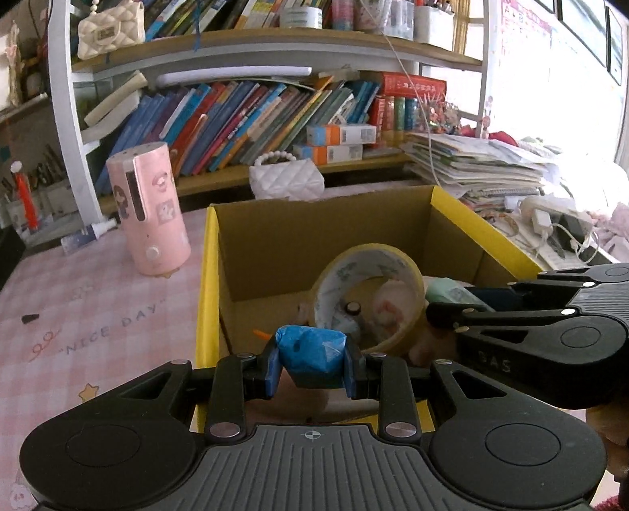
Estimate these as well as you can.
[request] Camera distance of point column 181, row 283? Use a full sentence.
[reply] From the viewpoint of this photo, point column 181, row 283 is 353 millimeters away.
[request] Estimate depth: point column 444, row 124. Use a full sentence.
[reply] The distance from the camera to point column 444, row 124 is 676 millimeters.
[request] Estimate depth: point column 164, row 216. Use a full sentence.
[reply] Measured from the camera, point column 164, row 216 is 338 millimeters away.
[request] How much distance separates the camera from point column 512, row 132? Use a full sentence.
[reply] The camera sees point column 512, row 132 at a depth of 1128 millimeters.
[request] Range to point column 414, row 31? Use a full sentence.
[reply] The photo places point column 414, row 31 at a depth of 492 millimeters.
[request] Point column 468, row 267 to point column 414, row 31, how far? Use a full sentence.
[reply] The vector from point column 468, row 267 to point column 414, row 31 has a length of 553 millimeters.
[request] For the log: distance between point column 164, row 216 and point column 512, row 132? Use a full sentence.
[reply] A straight line from point column 164, row 216 to point column 512, row 132 would be 1493 millimeters long.
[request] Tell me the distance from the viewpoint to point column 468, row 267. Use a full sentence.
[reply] Point column 468, row 267 is at a depth of 267 millimeters.
